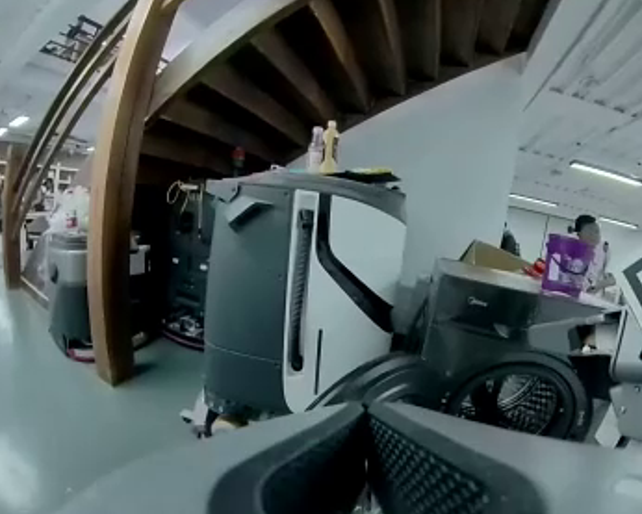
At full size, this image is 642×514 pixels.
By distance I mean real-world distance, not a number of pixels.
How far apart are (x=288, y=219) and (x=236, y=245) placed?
0.195 m

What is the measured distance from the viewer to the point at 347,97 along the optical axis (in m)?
1.754

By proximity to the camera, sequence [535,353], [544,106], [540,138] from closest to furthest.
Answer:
[535,353] < [544,106] < [540,138]

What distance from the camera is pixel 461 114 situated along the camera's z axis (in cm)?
178.1

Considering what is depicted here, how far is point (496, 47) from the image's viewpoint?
4.964 feet

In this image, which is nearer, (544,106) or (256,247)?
(256,247)

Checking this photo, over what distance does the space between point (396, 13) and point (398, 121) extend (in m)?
0.830

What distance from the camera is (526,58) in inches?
60.03

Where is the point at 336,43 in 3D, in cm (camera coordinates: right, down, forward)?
(4.7, -103.1, 118.3)

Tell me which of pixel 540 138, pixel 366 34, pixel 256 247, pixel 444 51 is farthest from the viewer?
pixel 540 138

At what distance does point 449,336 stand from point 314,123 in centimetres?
181.5

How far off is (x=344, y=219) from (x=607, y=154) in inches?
170.62

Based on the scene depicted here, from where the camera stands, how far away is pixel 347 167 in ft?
6.792

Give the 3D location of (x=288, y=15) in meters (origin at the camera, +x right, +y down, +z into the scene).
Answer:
(-0.167, -1.016, 0.996)

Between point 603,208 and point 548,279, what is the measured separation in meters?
5.115

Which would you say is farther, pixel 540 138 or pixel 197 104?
pixel 540 138

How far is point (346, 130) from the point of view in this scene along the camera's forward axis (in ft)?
6.721

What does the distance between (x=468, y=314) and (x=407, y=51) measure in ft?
5.578

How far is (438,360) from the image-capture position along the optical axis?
656mm

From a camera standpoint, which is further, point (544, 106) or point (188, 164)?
point (544, 106)

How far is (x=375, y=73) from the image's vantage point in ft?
5.332

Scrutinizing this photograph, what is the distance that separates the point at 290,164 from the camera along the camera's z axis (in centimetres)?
225.8

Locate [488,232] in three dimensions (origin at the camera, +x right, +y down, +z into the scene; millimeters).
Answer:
(1201, -187, 1798)
